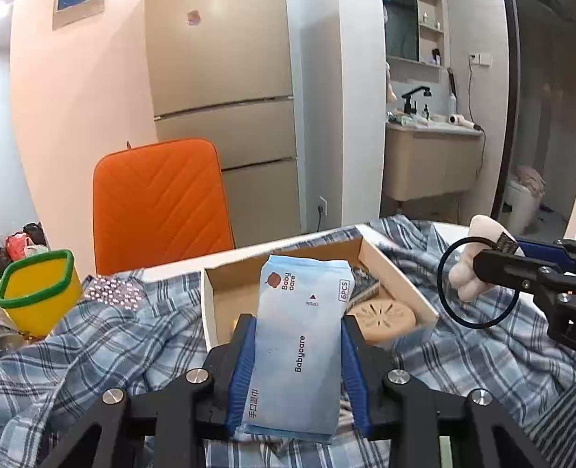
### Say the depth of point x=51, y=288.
Around 27.0cm

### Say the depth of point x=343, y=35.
Around 99.4cm

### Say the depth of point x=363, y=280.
Around 35.8cm

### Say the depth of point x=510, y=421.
Around 4.5cm

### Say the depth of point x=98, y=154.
Around 123.9cm

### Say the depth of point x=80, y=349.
Around 25.2cm

